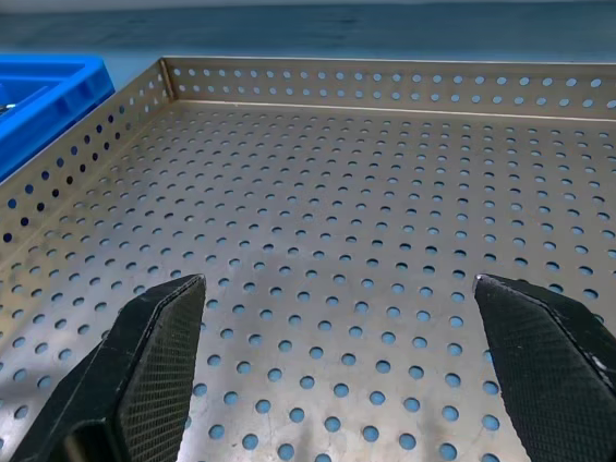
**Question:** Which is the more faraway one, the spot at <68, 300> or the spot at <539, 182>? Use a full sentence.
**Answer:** Measured from the camera, the farther of the spot at <68, 300> and the spot at <539, 182> is the spot at <539, 182>.

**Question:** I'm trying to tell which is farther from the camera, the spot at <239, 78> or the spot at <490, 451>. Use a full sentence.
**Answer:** Of the two, the spot at <239, 78> and the spot at <490, 451>, the farther is the spot at <239, 78>.

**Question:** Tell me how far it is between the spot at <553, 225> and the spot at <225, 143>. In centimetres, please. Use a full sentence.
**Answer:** The distance of the spot at <553, 225> from the spot at <225, 143> is about 23.5 cm.

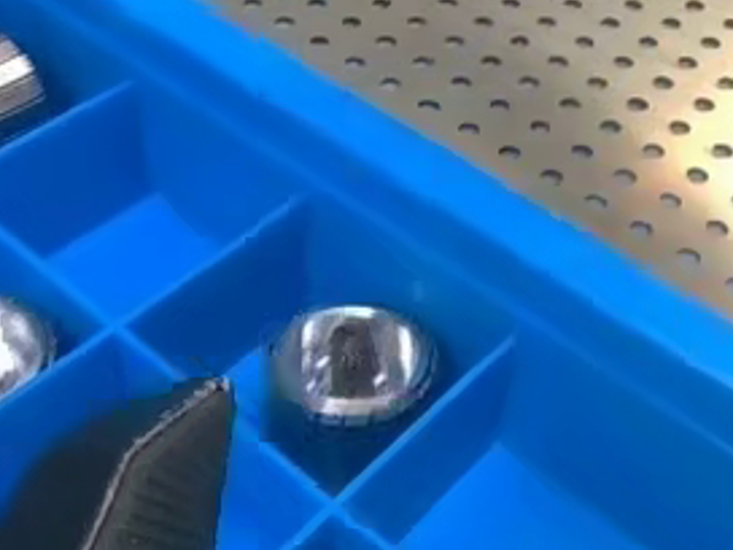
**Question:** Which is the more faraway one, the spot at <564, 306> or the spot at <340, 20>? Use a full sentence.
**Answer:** Measured from the camera, the farther of the spot at <564, 306> and the spot at <340, 20> is the spot at <340, 20>.

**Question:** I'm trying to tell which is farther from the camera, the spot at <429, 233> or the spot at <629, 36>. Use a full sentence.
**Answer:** Of the two, the spot at <429, 233> and the spot at <629, 36>, the farther is the spot at <629, 36>.

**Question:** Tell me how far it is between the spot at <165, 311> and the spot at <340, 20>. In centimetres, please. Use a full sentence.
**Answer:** The distance of the spot at <165, 311> from the spot at <340, 20> is about 16.5 cm.

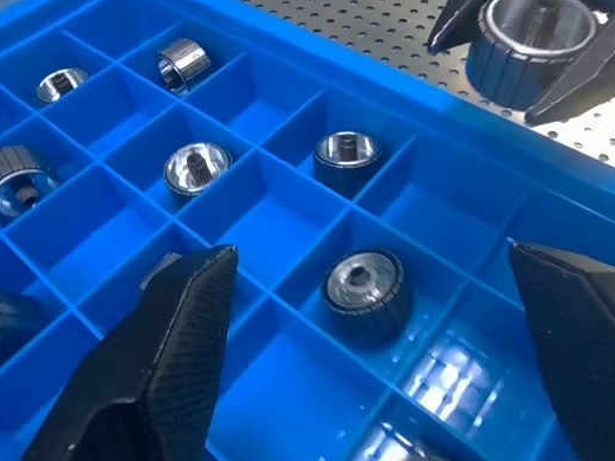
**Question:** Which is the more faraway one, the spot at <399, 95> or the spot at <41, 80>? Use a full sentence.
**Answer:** Measured from the camera, the farther of the spot at <399, 95> and the spot at <41, 80> is the spot at <41, 80>.

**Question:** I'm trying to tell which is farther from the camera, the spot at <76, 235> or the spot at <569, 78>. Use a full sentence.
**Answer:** Of the two, the spot at <76, 235> and the spot at <569, 78>, the farther is the spot at <76, 235>.

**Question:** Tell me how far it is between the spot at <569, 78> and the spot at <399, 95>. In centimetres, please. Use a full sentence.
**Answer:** The distance of the spot at <569, 78> from the spot at <399, 95> is about 9.4 cm.

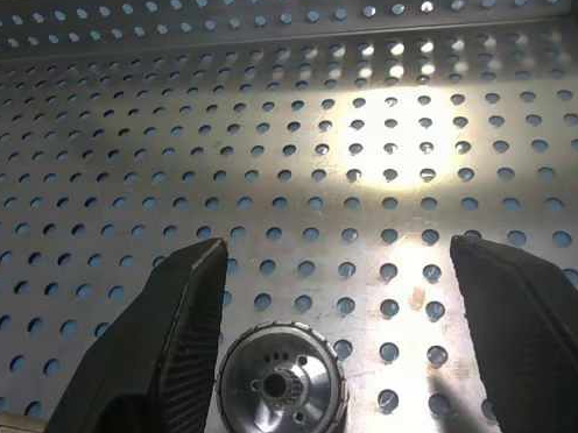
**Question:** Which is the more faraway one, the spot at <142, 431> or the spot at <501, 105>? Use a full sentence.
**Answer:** Measured from the camera, the farther of the spot at <142, 431> and the spot at <501, 105> is the spot at <501, 105>.

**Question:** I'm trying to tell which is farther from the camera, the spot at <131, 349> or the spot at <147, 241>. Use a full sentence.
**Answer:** Of the two, the spot at <131, 349> and the spot at <147, 241>, the farther is the spot at <147, 241>.

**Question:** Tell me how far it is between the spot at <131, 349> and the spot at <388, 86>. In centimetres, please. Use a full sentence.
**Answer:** The distance of the spot at <131, 349> from the spot at <388, 86> is about 18.2 cm.

